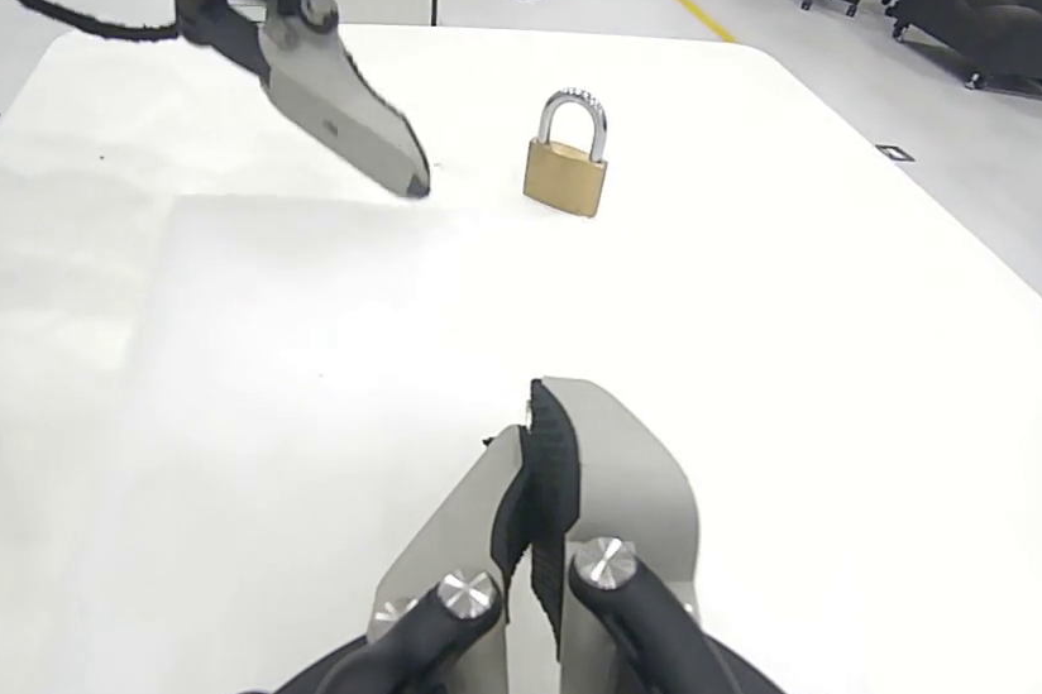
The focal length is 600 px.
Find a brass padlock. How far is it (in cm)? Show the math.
Pixel: (564, 178)
Opposite edges: (529, 141), (602, 157)
Size in pixels = √((602 - 529)² + (157 - 141)²) = 75 px
Physical size ≈ 4.2 cm
Depth = focal length · physical size / size in pixels = 600 · 4.2 / 75 = 33.6 cm
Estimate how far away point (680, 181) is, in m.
0.391
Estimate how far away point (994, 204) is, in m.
2.175
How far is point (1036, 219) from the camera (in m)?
2.150
